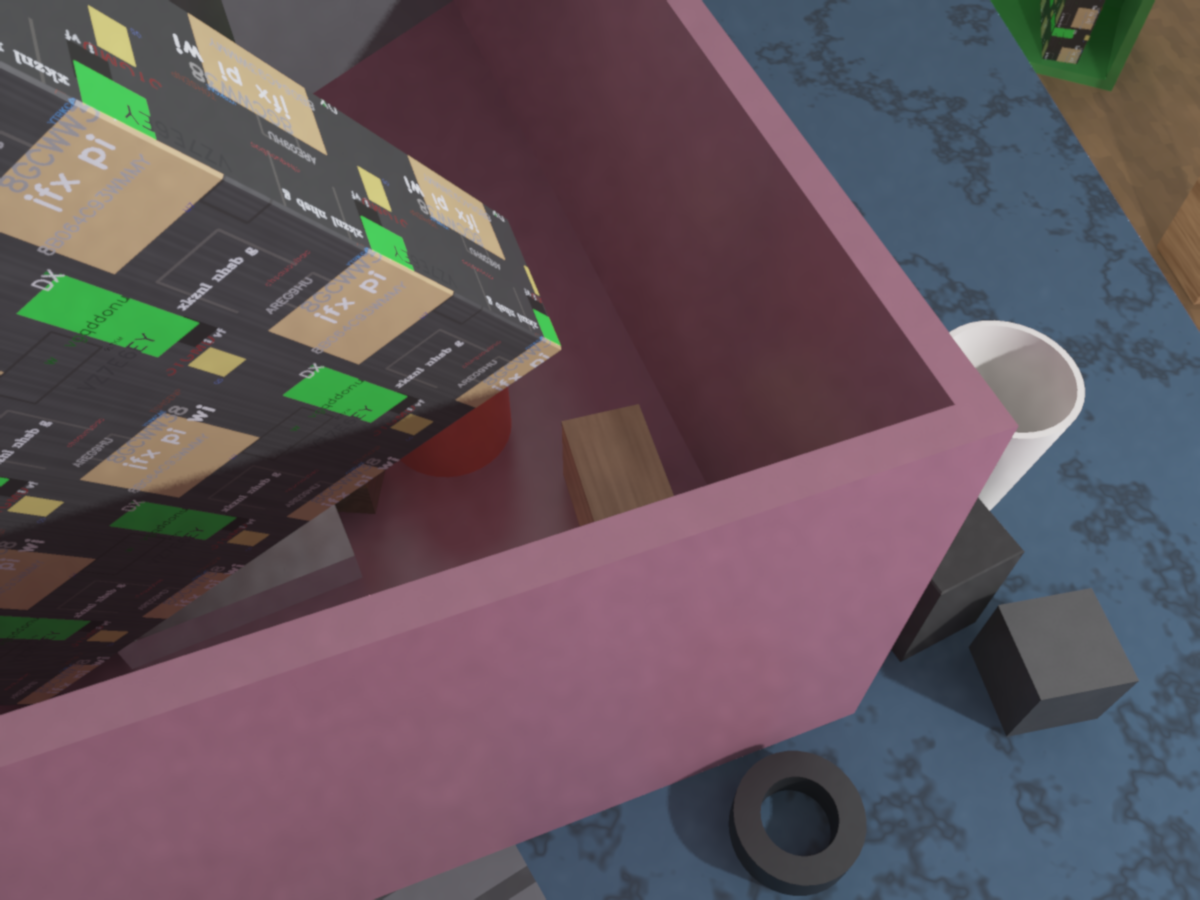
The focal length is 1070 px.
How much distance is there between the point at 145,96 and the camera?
234 millimetres

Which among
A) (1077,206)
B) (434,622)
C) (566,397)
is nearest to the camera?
(434,622)

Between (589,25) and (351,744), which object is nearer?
(351,744)

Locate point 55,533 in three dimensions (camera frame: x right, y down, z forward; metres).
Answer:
(-0.180, 0.028, 0.351)

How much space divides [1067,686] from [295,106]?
14.50 inches

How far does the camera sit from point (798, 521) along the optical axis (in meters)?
0.294

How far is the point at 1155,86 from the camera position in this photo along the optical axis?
183.7 cm

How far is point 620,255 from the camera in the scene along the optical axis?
0.569 m

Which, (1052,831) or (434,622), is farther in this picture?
(1052,831)

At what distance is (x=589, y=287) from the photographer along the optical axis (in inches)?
24.39

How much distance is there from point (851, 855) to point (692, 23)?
330mm

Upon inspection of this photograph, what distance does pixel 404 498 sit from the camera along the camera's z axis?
536 millimetres

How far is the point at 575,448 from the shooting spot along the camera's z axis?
499 mm

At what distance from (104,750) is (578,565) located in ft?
0.395

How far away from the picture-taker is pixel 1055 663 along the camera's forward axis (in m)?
0.447

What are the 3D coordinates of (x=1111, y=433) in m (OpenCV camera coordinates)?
(0.273, -0.009, 0.569)

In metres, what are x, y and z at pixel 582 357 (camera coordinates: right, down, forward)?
(-0.010, -0.051, 0.590)

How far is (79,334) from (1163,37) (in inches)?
83.81

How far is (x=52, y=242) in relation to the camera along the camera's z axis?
242mm

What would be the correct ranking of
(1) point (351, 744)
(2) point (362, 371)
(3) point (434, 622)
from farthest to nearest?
(2) point (362, 371)
(1) point (351, 744)
(3) point (434, 622)

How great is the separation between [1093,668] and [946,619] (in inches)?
2.41

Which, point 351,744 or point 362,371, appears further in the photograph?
point 362,371

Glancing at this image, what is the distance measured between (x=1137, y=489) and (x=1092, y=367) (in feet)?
0.264
